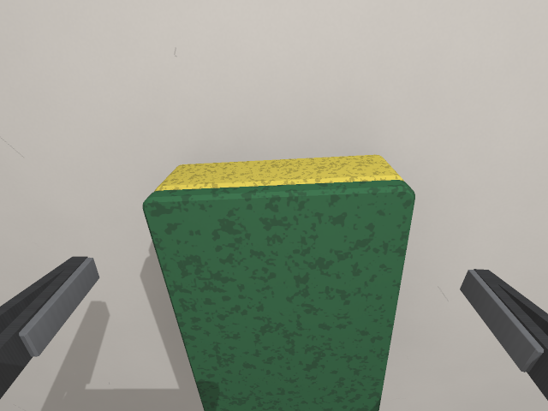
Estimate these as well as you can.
pixel (21,45) left/right from fingers (inches): left by 2.9
delta to pixel (128,387) (gripper frame) (inches): left by 3.1, down by 3.9 and forward by 0.9
camera depth of the sponge at (284,277) (inches): 3.3
required gripper move to reach pixel (208,114) (inches): left by 0.9, up by 1.6 and forward by 0.9
